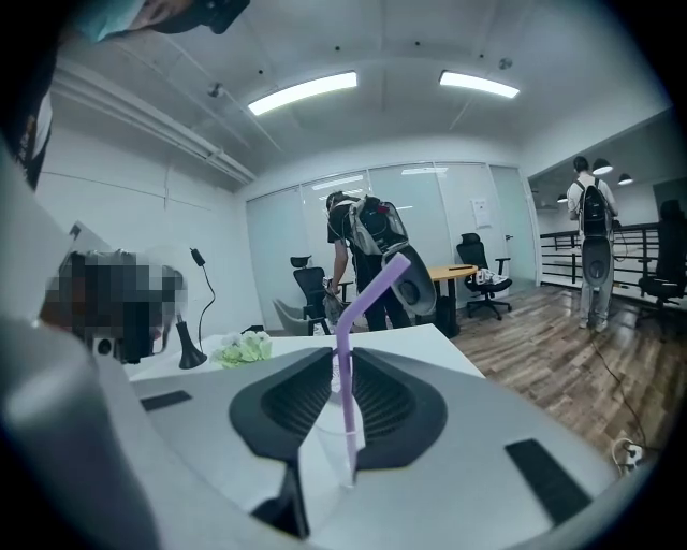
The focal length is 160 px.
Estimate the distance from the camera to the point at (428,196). Roughly 7.2 ft.
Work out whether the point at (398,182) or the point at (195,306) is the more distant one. That would be the point at (398,182).
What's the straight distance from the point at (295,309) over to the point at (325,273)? Around 3.6 ft.
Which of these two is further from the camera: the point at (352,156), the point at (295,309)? The point at (352,156) is the farther one.
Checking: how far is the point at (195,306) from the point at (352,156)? Around 10.3 ft.
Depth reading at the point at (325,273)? Roughly 8.2 ft from the viewpoint.
